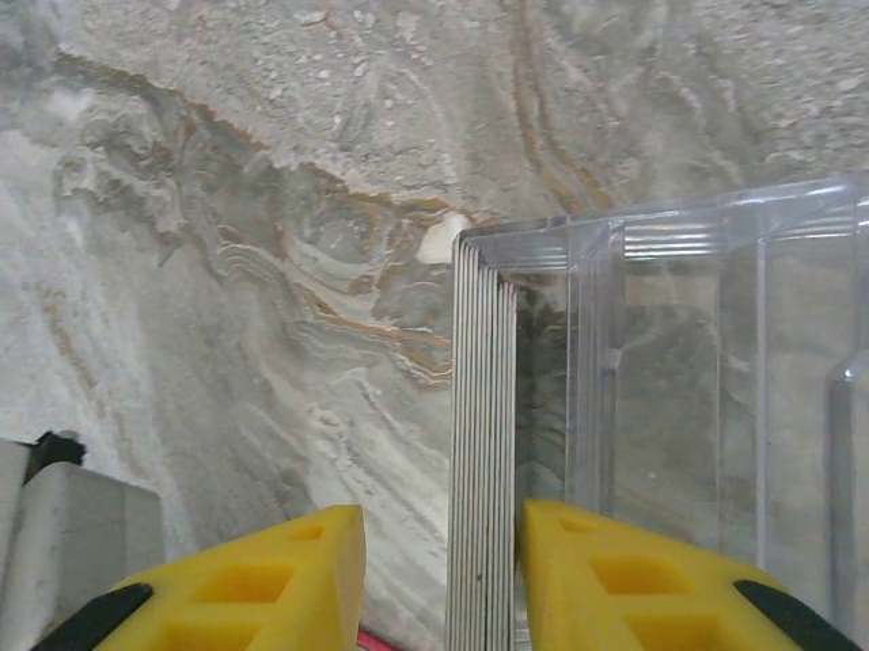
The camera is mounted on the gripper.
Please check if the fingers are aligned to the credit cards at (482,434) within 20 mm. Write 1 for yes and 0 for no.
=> 1
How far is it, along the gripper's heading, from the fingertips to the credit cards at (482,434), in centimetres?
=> roughly 2.0 cm
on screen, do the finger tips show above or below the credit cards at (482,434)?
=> below
